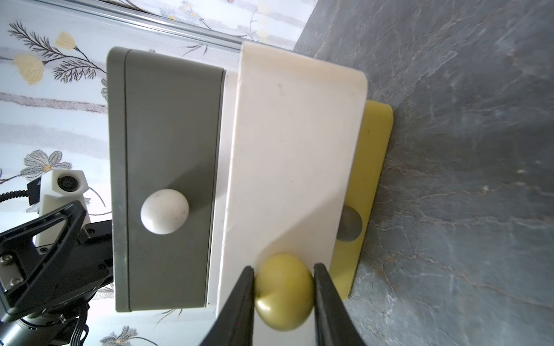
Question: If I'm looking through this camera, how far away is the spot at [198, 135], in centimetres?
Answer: 14.2 centimetres

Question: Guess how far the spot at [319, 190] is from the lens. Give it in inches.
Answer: 3.8 inches

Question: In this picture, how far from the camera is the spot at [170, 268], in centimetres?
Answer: 16.0 centimetres

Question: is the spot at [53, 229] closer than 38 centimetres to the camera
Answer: yes

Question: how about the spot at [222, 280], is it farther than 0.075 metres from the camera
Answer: yes

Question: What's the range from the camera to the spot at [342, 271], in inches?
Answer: 7.7 inches

